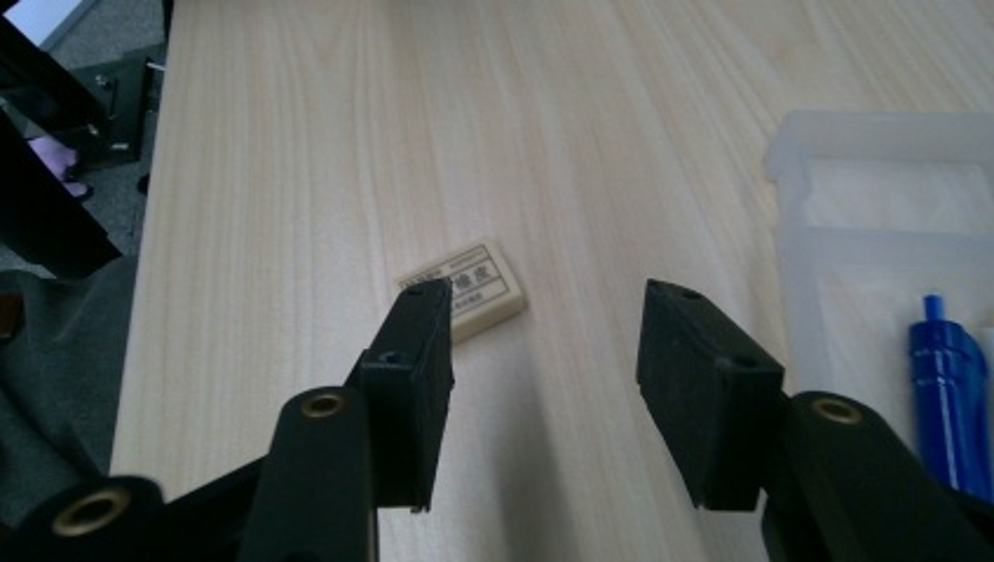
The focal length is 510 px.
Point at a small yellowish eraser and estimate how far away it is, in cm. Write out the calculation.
Position in the image: (488, 298)
Edge pixels: (445, 258), (480, 329)
Apparent span = √((480 − 445)² + (329 − 258)²) = 79 px
Real span ≈ 2.3 cm
Depth = focal length × real span ÷ apparent span = 510 × 2.3 ÷ 79 = 14.8 cm
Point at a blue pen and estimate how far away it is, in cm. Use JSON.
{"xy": [948, 357], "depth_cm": 13.0}
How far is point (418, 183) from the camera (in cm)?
18.0
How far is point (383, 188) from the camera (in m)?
0.18
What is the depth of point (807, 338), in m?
0.15
